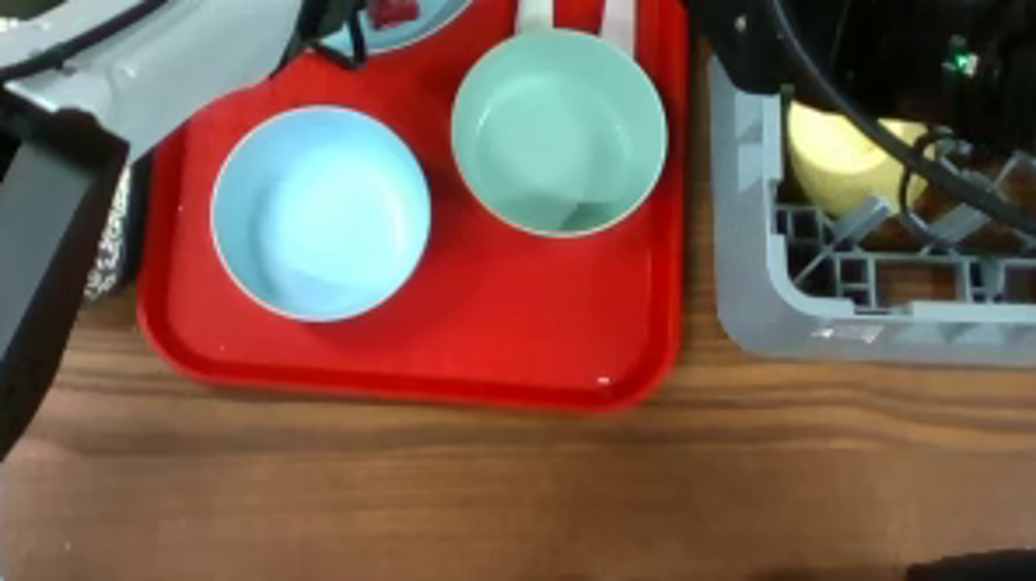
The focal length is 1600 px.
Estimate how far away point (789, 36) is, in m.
0.607
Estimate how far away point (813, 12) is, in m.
0.611
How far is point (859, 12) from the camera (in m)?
0.595
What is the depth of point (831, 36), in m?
0.595
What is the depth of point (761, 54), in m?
0.610
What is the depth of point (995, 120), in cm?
56.9
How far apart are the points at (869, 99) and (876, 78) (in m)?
0.009
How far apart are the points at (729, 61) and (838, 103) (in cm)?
4.7
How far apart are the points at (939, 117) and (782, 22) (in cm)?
6.7
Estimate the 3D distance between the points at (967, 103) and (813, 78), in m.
0.055
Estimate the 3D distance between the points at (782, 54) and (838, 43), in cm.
2.9
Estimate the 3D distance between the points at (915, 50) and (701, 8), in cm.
9.4
